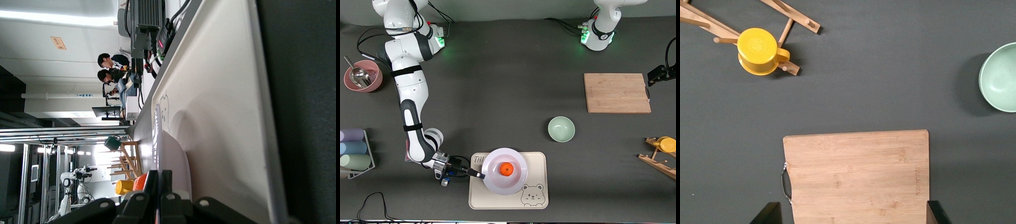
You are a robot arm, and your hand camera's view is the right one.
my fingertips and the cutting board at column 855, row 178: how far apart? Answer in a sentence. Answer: The gap from the gripper tips to the cutting board at column 855, row 178 is around 421 millimeters.
